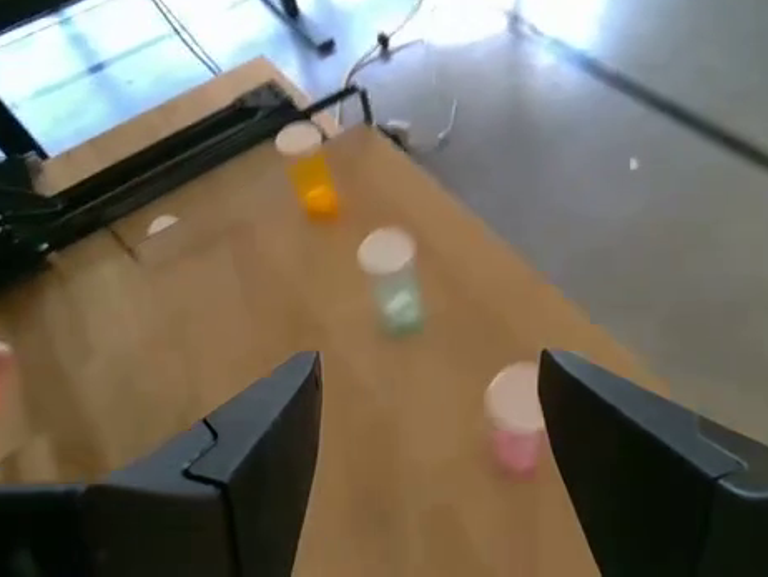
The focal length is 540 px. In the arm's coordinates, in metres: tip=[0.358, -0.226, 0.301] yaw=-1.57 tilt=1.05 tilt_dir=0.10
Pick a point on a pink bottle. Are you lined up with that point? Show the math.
Pink bottle: pixel (514, 414)
Going straight down, the gripper lands at: (476, 554)
Offset right in the image ≈ 0.020 m
Offset up in the image ≈ 0.033 m
Image right, in the arm's axes = (cos(yaw), sin(yaw)) = (cos(-1.57), sin(-1.57)) = (0.001, -1.000)
Image up, in the arm's axes = (-sin(yaw), cos(yaw)) = (1.000, 0.001)
Move = offset right × image right + offset up × image up = 0.020 × (0.001, -1.000) + 0.033 × (1.000, 0.001) = (0.033, -0.020) m
Target = tip + move = (0.358, -0.226) + (0.033, -0.020) = (0.391, -0.246) m
Distance to move = √(0.033² + (-0.020)²) = 0.039 m
Lined up (within 0.02 m)? 0.039 ≥ 0.02, so no
